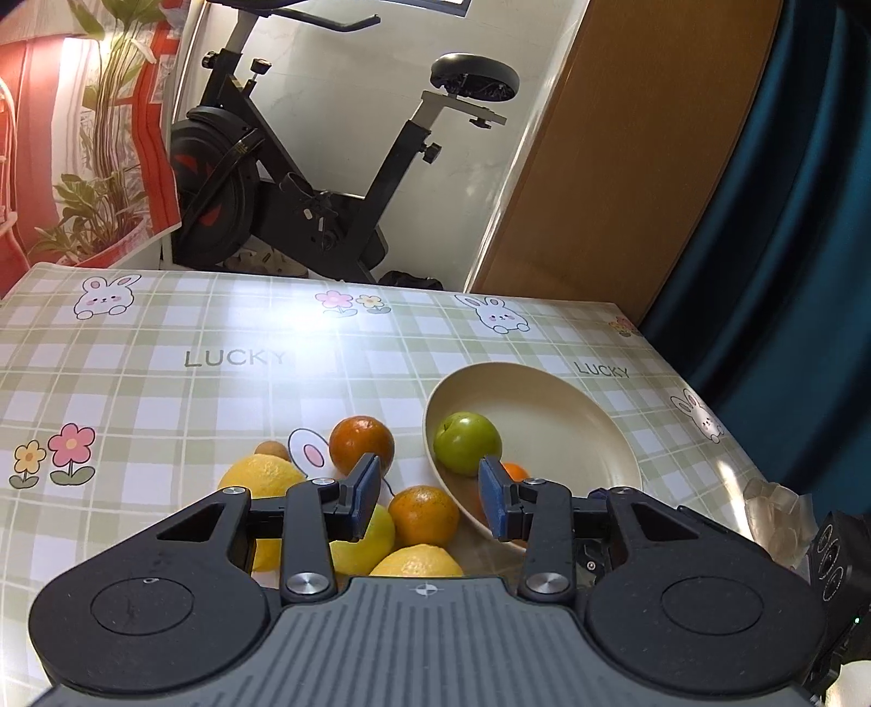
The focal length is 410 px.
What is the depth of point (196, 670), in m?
0.04
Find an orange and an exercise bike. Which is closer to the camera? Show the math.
Orange: pixel (358, 435), depth ≈ 24.9 cm
Exercise bike: pixel (331, 231), depth ≈ 101.4 cm
Comparison: 24.9 < 101.4
Closer to the camera: orange
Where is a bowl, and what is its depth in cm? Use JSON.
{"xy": [551, 428], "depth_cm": 35.8}
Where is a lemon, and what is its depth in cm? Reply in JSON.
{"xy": [352, 558], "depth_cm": 19.2}
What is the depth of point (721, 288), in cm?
54.0
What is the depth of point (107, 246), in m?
0.72
